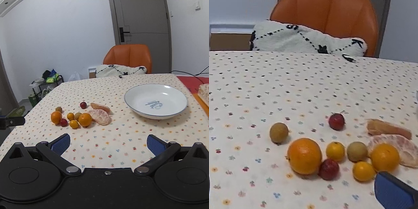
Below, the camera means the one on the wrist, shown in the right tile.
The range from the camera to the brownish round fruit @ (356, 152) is 0.314 m.
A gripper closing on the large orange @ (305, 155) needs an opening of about 0.041 m.
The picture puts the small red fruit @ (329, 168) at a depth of 0.286 m.
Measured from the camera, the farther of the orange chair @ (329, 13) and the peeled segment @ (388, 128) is the orange chair.
